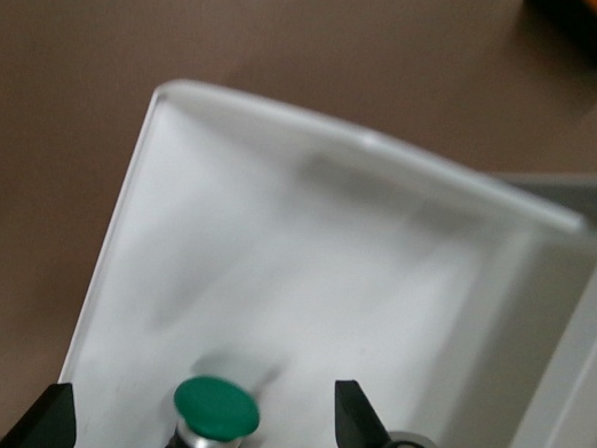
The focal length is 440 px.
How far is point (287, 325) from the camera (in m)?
0.22
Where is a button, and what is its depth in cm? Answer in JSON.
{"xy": [217, 407], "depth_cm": 19.5}
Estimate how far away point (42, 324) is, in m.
0.28
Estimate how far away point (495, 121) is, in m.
0.29
